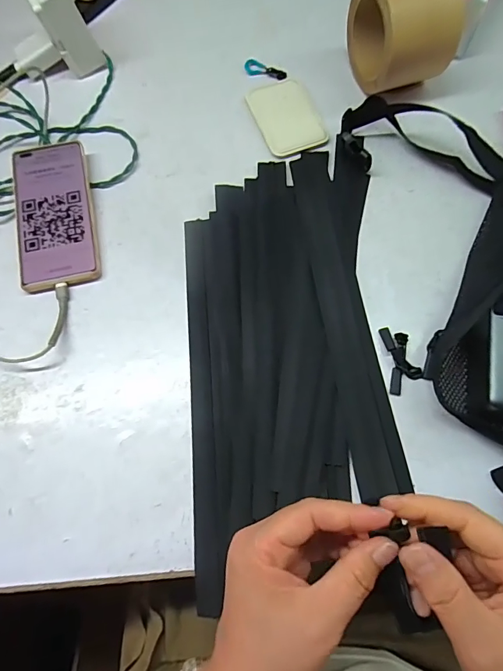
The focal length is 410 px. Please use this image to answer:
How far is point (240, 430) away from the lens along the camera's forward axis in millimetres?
344

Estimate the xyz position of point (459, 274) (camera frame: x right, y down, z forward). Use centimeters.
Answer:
(19.8, -5.9, 38.9)

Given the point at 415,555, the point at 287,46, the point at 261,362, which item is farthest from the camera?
the point at 287,46

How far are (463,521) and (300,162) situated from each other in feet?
1.218

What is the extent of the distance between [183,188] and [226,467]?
0.962 feet

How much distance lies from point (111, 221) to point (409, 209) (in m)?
0.313

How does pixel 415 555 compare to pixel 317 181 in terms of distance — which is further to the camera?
pixel 317 181

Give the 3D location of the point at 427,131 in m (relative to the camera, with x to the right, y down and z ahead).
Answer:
(0.200, -0.232, 0.463)

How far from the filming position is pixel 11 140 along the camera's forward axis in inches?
18.47

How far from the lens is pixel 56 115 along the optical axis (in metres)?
0.470

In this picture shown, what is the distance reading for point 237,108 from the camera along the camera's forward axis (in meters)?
0.480

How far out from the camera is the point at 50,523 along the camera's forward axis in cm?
33.0

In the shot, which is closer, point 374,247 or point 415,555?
point 415,555

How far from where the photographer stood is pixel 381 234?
1.366ft

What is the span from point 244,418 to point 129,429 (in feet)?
0.334

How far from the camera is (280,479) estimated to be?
32.8 cm

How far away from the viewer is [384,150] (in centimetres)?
45.1

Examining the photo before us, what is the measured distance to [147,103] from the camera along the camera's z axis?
1.595 ft

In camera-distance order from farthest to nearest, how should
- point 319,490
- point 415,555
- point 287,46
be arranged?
point 287,46 → point 319,490 → point 415,555

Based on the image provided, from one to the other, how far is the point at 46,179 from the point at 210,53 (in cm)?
26.6

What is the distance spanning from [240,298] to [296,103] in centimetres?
25.0

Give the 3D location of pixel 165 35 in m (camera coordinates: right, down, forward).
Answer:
(-0.112, -0.388, 0.526)
